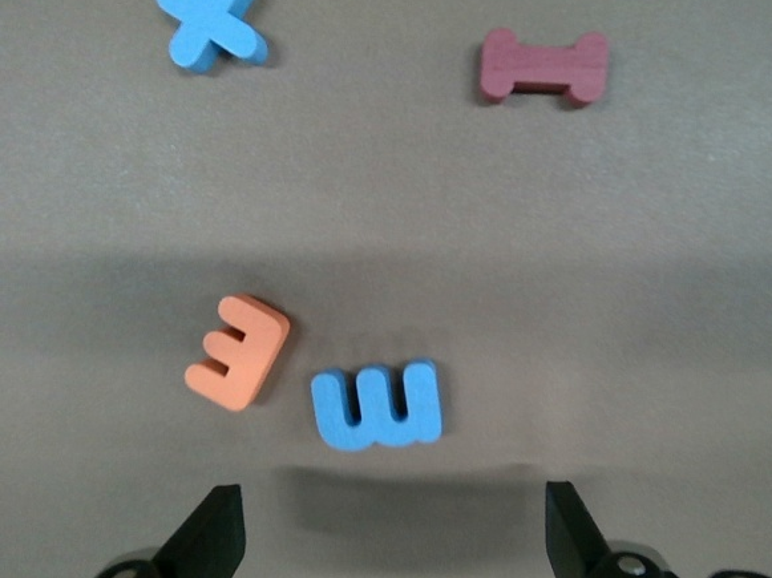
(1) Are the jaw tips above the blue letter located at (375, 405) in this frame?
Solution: no
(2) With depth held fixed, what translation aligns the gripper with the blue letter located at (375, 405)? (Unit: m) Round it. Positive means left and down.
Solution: 0.00, -0.03
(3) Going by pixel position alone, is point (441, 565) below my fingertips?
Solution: yes
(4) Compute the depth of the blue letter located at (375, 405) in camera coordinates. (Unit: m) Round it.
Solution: 0.15
